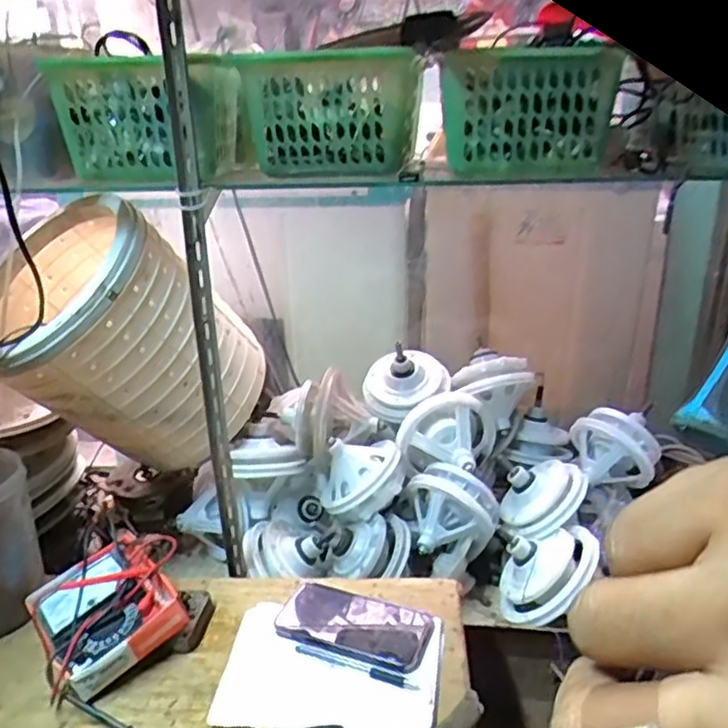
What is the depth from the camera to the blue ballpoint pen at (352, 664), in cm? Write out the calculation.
Edge pixels: (296, 645), (418, 686)
Physical size parallel to the image plane ≈ 13.2 cm
Size in pixels = √((418 - 296)² + (686 - 645)²) = 129 px
Focal length ≈ 660 px
Depth = focal length · physical size / size in pixels = 660 · 13.2 / 129 = 67.5 cm
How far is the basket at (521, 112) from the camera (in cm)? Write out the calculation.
Edge pixels: (442, 111), (612, 111)
Physical size parallel to the image plane ≈ 17.4 cm
Size in pixels = 612 - 442 = 170 px
Depth = focal length · physical size / size in pixels = 660 · 17.4 / 170 = 67.6 cm
